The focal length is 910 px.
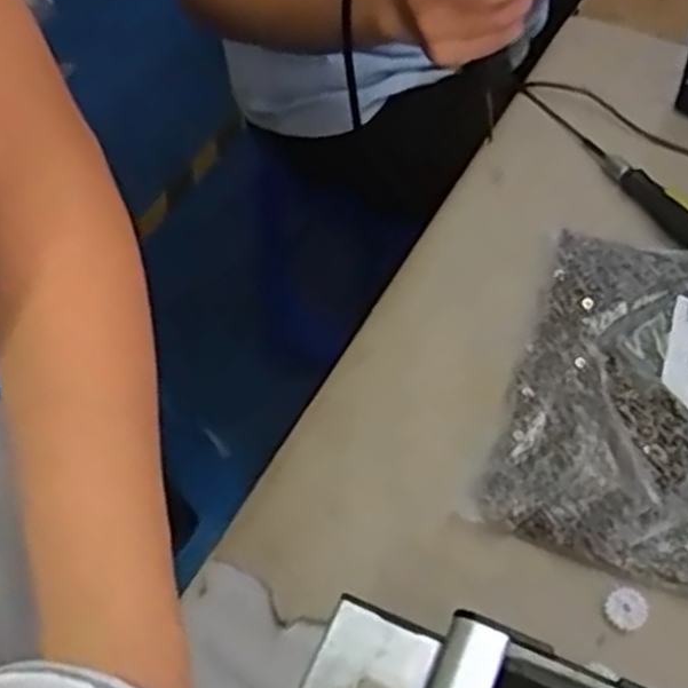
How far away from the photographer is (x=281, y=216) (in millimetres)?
1080

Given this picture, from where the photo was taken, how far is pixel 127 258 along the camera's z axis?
0.385 meters

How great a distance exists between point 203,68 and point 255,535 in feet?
3.513

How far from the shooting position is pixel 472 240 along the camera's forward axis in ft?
1.976

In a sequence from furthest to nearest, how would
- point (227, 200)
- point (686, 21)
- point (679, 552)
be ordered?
1. point (227, 200)
2. point (686, 21)
3. point (679, 552)

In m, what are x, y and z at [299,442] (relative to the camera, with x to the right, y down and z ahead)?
(-0.026, 0.058, 0.553)

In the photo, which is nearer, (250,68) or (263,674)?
(263,674)

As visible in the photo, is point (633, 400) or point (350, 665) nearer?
point (350, 665)

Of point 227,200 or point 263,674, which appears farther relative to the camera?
point 227,200

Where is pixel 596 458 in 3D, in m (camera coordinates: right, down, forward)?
(0.138, 0.062, 0.496)

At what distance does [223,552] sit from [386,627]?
0.134 m

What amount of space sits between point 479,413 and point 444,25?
234 millimetres

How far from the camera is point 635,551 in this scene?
484 mm

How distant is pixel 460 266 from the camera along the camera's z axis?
0.595m

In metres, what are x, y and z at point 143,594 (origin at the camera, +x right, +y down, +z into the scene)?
(-0.074, 0.093, 0.357)

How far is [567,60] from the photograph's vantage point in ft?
2.322

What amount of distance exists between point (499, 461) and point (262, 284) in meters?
0.643

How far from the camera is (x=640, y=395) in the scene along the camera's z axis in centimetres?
50.4

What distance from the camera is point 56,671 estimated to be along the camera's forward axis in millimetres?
350

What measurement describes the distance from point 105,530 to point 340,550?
0.602 ft

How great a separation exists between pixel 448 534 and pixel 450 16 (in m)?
0.300

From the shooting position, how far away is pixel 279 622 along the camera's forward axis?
500mm

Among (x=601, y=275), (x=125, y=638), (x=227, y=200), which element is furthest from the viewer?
(x=227, y=200)
